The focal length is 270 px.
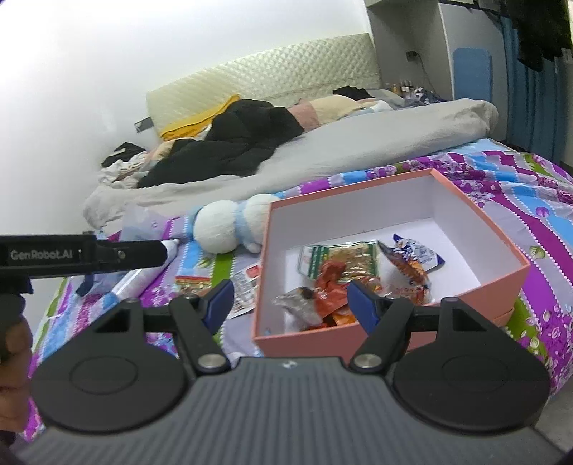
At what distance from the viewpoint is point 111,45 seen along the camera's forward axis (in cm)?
146.8

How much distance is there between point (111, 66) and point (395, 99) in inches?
86.26

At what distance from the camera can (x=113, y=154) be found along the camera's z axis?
5.680 feet

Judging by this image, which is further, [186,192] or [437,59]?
[437,59]

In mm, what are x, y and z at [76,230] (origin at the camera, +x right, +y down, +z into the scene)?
(-1361, 57, 1279)

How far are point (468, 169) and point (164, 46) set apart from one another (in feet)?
7.125

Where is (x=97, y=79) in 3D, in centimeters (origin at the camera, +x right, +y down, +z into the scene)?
(-166.9, -122.1, 158.7)

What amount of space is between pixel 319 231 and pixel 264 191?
24.4cm

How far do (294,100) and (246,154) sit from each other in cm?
117.0

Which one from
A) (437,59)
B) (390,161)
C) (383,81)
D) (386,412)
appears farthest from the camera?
(383,81)

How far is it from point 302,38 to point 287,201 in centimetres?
181.5

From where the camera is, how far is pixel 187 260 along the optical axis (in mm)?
621

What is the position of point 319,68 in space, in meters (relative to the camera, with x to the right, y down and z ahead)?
(0.218, -1.148, 1.757)

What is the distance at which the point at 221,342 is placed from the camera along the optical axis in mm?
387

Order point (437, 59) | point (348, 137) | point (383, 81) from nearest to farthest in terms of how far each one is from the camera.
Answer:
point (348, 137), point (437, 59), point (383, 81)

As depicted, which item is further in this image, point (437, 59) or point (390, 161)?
point (437, 59)

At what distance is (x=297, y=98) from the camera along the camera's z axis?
1848mm

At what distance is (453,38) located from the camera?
51.06 inches

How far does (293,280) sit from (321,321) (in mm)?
144

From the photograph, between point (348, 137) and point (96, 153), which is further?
point (96, 153)

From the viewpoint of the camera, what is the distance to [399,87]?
1.867 meters

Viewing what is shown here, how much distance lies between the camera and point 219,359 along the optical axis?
2.25 inches

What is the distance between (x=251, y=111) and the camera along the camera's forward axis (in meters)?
0.999
